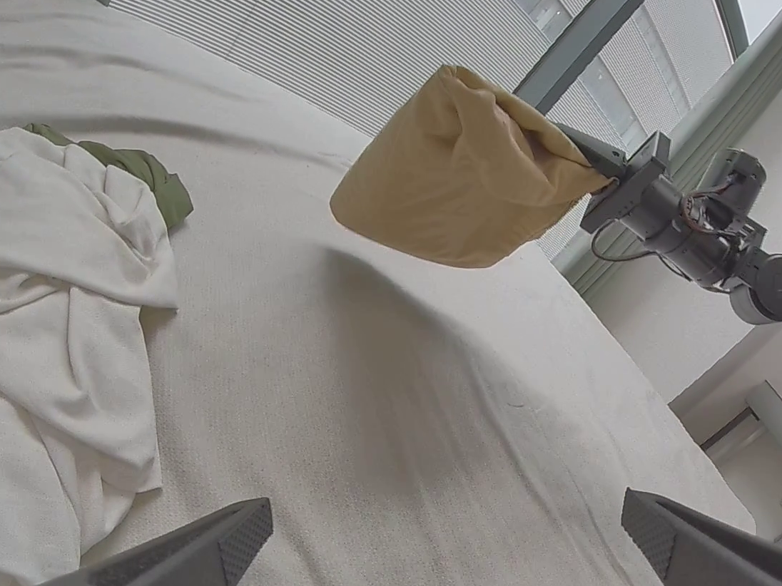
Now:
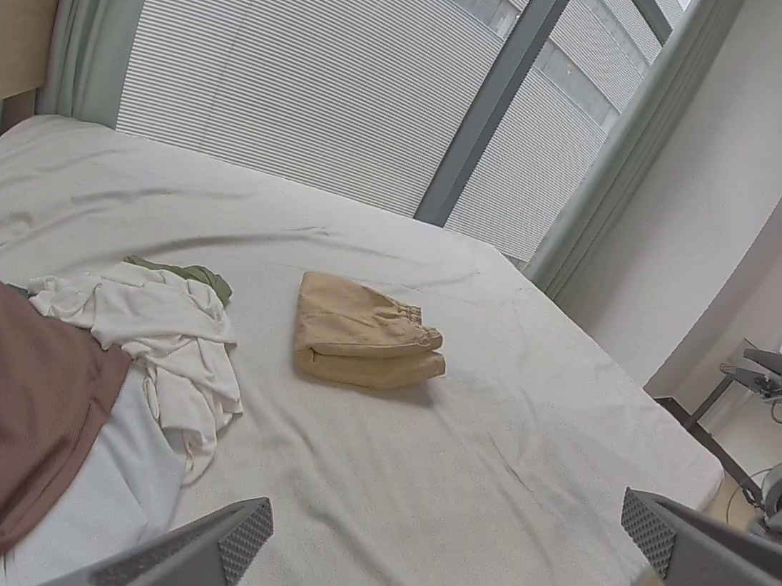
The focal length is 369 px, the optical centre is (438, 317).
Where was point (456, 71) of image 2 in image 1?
[527, 24]
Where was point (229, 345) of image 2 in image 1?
[154, 312]
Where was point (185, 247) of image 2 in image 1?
[140, 131]
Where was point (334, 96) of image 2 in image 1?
[382, 17]
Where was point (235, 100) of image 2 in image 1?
out of view
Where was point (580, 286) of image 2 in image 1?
[603, 295]
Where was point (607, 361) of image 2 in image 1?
[649, 388]
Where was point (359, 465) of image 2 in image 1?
out of view
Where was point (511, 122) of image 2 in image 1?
[575, 96]
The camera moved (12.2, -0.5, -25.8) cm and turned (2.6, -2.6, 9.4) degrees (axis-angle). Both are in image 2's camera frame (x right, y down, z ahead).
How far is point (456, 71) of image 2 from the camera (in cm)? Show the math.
Match in image 1: (527, 24)
Lens distortion: too large to triangulate
Estimated depth ≈ 140.1 cm
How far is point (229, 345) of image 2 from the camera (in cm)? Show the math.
Match in image 1: (154, 312)
Lens distortion: too large to triangulate
Estimated depth ≈ 46.9 cm
